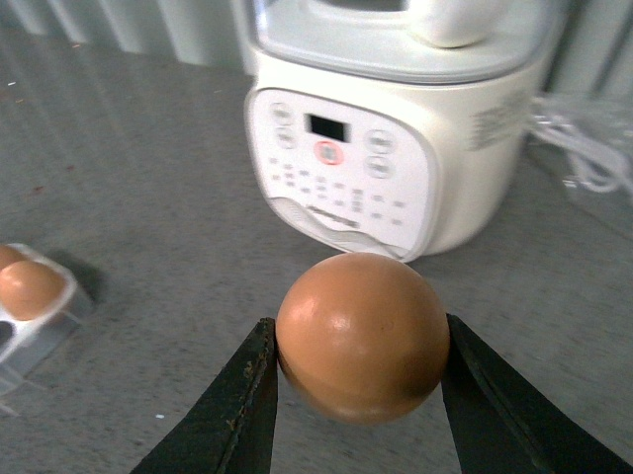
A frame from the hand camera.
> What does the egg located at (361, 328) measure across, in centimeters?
3.9
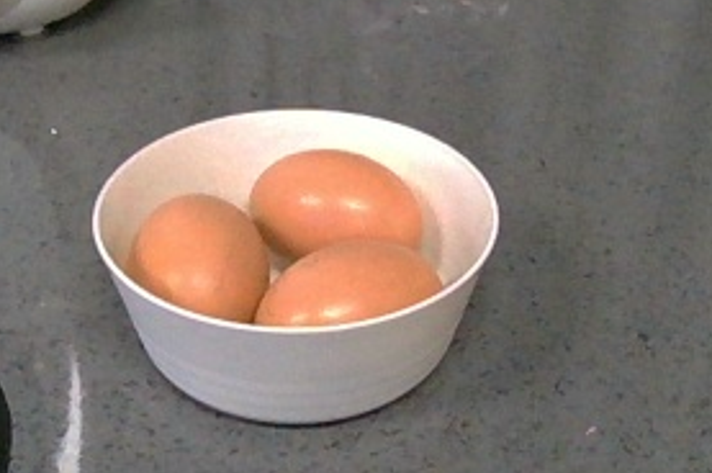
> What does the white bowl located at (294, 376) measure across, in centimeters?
10.8
